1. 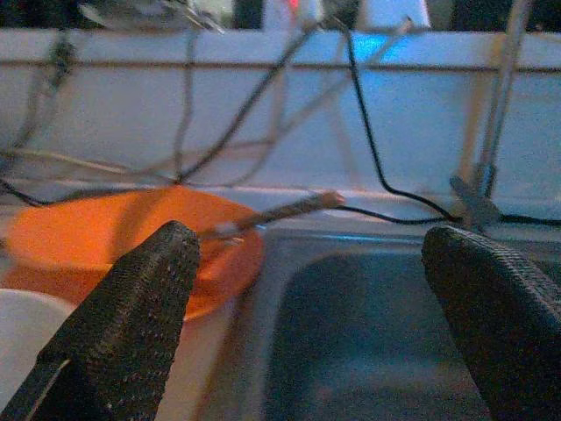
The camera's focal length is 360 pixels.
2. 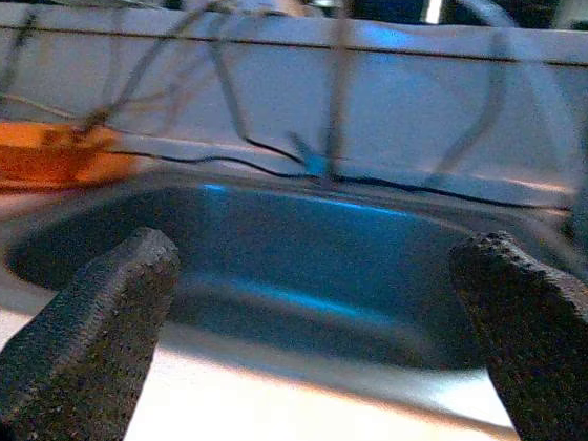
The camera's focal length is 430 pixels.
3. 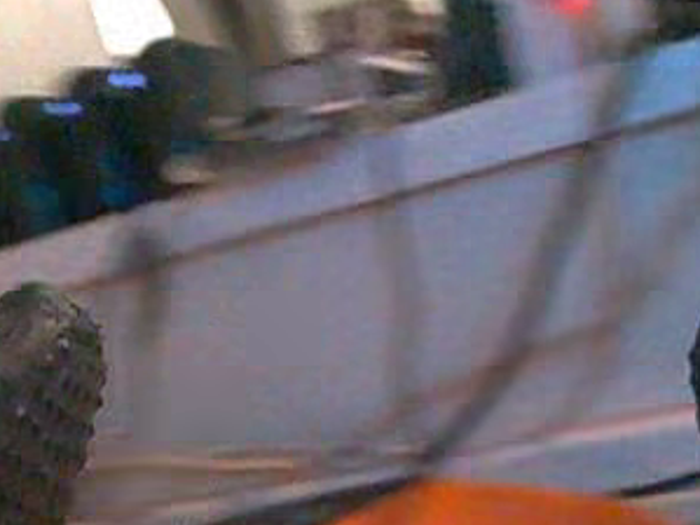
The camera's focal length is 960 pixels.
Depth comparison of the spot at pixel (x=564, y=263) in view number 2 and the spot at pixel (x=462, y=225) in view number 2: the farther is the spot at pixel (x=462, y=225) in view number 2.
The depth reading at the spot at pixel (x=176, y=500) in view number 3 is 24.4 inches.
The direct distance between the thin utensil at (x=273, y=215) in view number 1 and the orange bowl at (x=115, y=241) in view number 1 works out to 7.7 inches.
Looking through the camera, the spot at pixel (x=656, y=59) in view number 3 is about 18.8 inches away.
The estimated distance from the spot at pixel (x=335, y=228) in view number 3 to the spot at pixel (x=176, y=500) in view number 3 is 8.5 inches.
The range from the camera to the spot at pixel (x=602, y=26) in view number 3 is 20.1 inches.
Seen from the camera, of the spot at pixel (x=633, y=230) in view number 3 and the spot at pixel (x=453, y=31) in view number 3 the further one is the spot at pixel (x=453, y=31) in view number 3.
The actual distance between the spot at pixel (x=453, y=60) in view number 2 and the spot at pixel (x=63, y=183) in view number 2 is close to 20.7 inches.
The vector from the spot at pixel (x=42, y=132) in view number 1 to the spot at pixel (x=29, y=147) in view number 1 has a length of 1.3 inches.
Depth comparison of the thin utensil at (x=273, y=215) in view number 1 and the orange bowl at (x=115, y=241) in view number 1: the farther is the orange bowl.
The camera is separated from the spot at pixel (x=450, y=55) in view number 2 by 21.9 inches.
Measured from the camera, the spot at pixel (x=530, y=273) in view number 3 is 20.5 inches away.
